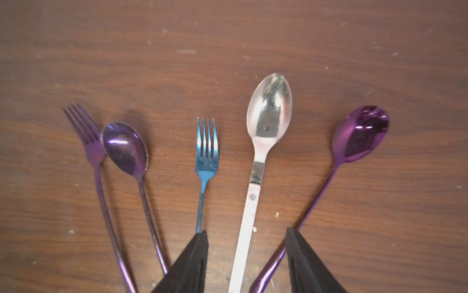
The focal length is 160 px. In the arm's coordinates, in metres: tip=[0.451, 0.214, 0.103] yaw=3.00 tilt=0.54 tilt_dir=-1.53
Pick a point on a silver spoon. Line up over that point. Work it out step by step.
Silver spoon: pixel (270, 106)
Going straight down, the gripper lands at: (245, 205)
Error right in the image ~ 0.024 m
Error up in the image ~ 0.088 m
Image right, in the arm's axes = (cos(yaw), sin(yaw)) = (cos(3.00), sin(3.00)) = (-0.990, 0.141)
Image up, in the arm's axes = (-sin(yaw), cos(yaw)) = (-0.141, -0.990)
Move = error right * image right + error up * image up = 0.024 * (-0.990, 0.141) + 0.088 * (-0.141, -0.990) = (-0.036, -0.084) m
Goal = tip + move = (0.451, 0.214) + (-0.036, -0.084) = (0.415, 0.130) m
Distance to move = sqrt((-0.036)**2 + (-0.084)**2) = 0.091 m
Lined up before the move (within 0.02 m)? 0.091 >= 0.02, so no
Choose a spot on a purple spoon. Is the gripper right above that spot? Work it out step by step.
Purple spoon: pixel (361, 131)
Going straight down, the gripper lands at: (245, 205)
Error right in the image ~ 0.105 m
Error up in the image ~ 0.067 m
Image right, in the arm's axes = (cos(yaw), sin(yaw)) = (cos(3.00), sin(3.00)) = (-0.990, 0.141)
Image up, in the arm's axes = (-sin(yaw), cos(yaw)) = (-0.141, -0.990)
Move = error right * image right + error up * image up = 0.105 * (-0.990, 0.141) + 0.067 * (-0.141, -0.990) = (-0.113, -0.052) m
Goal = tip + move = (0.451, 0.214) + (-0.113, -0.052) = (0.338, 0.162) m
Distance to move = sqrt((-0.113)**2 + (-0.052)**2) = 0.124 m
Lined up (within 0.02 m)? 0.124 >= 0.02, so no
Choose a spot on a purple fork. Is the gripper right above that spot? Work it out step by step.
Purple fork: pixel (83, 125)
Going straight down, the gripper lands at: (245, 205)
Error right in the image ~ -0.185 m
Error up in the image ~ 0.079 m
Image right, in the arm's axes = (cos(yaw), sin(yaw)) = (cos(3.00), sin(3.00)) = (-0.990, 0.141)
Image up, in the arm's axes = (-sin(yaw), cos(yaw)) = (-0.141, -0.990)
Move = error right * image right + error up * image up = -0.185 * (-0.990, 0.141) + 0.079 * (-0.141, -0.990) = (0.172, -0.104) m
Goal = tip + move = (0.451, 0.214) + (0.172, -0.104) = (0.623, 0.110) m
Distance to move = sqrt(0.172**2 + (-0.104)**2) = 0.201 m
Lined up (within 0.02 m)? 0.201 >= 0.02, so no
